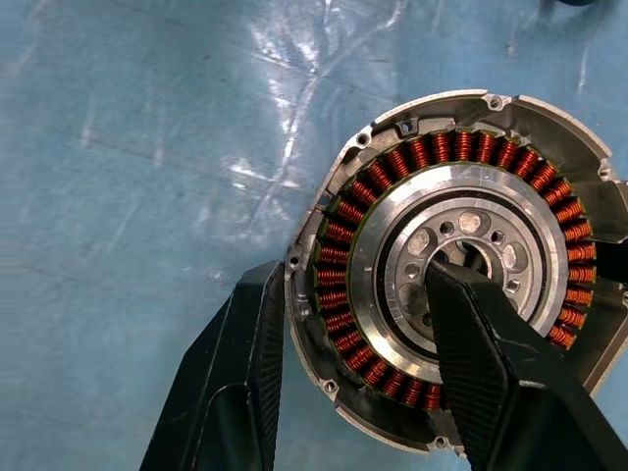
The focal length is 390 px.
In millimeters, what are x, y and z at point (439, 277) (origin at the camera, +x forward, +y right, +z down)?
(92, 31, 10)

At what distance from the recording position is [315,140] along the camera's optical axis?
131 millimetres

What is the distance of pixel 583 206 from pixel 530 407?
75 mm

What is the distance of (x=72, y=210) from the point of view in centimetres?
11.6

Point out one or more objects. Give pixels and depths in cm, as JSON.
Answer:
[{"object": "motor housing", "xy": [452, 218], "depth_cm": 10.3}]

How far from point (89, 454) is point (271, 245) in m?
0.081

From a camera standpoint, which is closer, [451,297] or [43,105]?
[451,297]

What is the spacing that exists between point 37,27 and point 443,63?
134 millimetres

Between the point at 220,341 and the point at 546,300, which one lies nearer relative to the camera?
the point at 220,341

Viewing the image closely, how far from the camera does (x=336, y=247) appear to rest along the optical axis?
108 mm

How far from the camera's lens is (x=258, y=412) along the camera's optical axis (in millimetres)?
64

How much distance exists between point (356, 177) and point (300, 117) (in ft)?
0.126

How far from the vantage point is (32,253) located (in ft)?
0.370

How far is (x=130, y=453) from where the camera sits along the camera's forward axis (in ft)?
0.378

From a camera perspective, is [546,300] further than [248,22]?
No

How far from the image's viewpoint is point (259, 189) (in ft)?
0.415

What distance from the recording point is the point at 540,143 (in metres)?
0.108

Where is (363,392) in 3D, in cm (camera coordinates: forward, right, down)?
(10.9, 1.6, 4.4)
